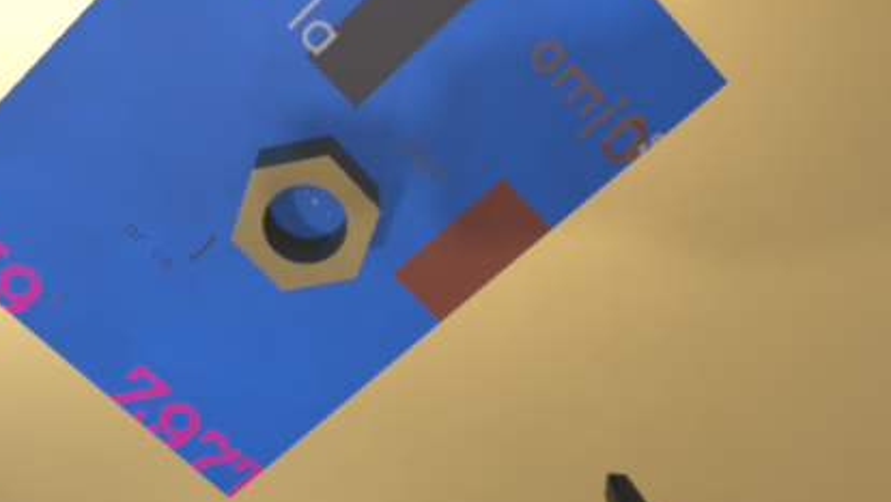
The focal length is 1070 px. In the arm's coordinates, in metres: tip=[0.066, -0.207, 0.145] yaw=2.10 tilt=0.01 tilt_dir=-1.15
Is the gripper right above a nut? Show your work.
Nut: pixel (295, 251)
Going straight down, the gripper lands at: (322, 209)
Error right in the image ≈ -0.007 m
Error up in the image ≈ -0.008 m
Image right, in the arm's axes = (cos(yaw), sin(yaw)) = (cos(2.10), sin(2.10)) = (-0.505, 0.863)
Image up, in the arm's axes = (-sin(yaw), cos(yaw)) = (-0.863, -0.505)
Move = error right × image right + error up × image up = -0.007 × (-0.505, 0.863) + (-0.008) × (-0.863, -0.505) = (0.010, -0.002) m
Target = tip + move = (0.066, -0.207) + (0.010, -0.002) = (0.076, -0.209) m
Distance to move = √(0.010² + (-0.002)²) = 0.010 m
Lined up (within 0.02 m)? 0.010 < 0.02, so yes
